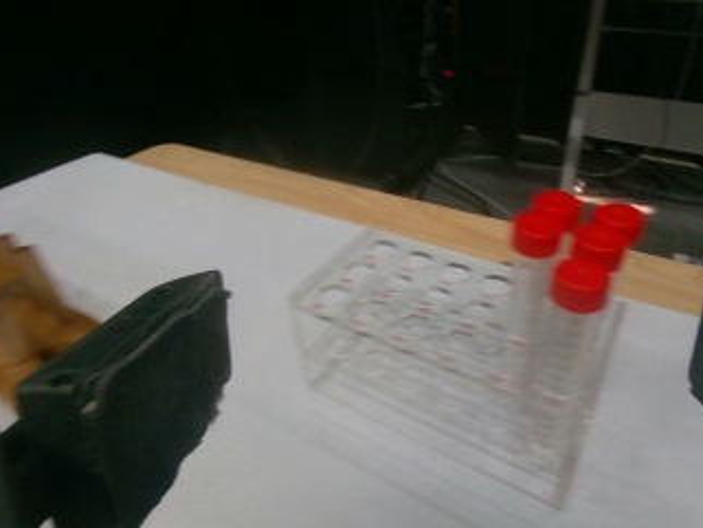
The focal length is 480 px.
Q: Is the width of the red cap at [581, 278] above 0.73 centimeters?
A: yes
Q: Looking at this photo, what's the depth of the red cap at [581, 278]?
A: 167 millimeters
